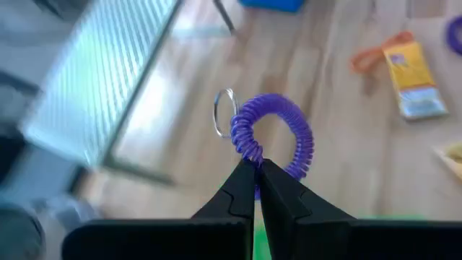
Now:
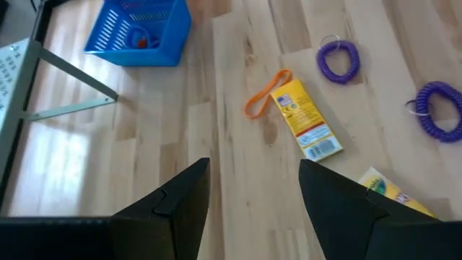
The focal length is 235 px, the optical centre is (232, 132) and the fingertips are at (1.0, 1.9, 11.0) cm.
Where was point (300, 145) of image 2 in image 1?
[401, 100]
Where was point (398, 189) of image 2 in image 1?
out of view
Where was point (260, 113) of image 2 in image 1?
[367, 66]
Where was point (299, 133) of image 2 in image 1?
[403, 90]
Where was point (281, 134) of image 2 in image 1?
[381, 89]
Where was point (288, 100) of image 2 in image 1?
[402, 59]
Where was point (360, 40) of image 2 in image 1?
out of view
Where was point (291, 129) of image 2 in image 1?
[396, 85]
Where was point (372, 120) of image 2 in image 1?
out of view
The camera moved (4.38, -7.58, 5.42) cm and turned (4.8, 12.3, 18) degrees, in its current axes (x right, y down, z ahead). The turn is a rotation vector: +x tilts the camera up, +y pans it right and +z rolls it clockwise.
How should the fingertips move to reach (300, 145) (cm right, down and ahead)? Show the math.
Same point in image 1: (401, 100)
Lens distortion: small
Corrected for the turn = (401, 100) rotated by (-4.8, -12.3, -18) degrees = (320, 85)
Shift in y = 85 − 145 = -60 px
Pixels from centre = 85 − 132 = -47 px
Depth = (focal length × move down − pixels from centre × move ahead) / shift = (235 × (-7.58) − (-47) × 5.42) / (-60) = (-1781.3 − (-254.74)) / (-60) = -1526.56 / (-60) = 25.4 cm
Right of the camera = (x − centre x) × depth / focal length = (300 − 232) × 25.4 / 235 = 7.3 cm
Down from the camera = (y − centre y) × depth / focal length = (145 − 132) × 25.4 / 235 = 1.4 cm
From the fingertips = (right, down, depth) − fingertips = (7.3, 1.4, 25.4) − (1.0, 1.9, 11.0) = (6.3, -0.5, 14.4) cm
Between the fingers? no
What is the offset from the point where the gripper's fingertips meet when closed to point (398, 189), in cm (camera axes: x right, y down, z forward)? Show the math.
Same point in image 1: out of view, so can't triangulate
Estimated depth ≈ 20.6 cm
Right of the camera ≈ 14.8 cm
Down from the camera ≈ 5.1 cm
From the fingertips = (right, down, depth) − fingertips = (14.8, 5.1, 20.6) − (1.0, 1.9, 11.0) = (13.8, 3.2, 9.6) cm
Between the fingers? no
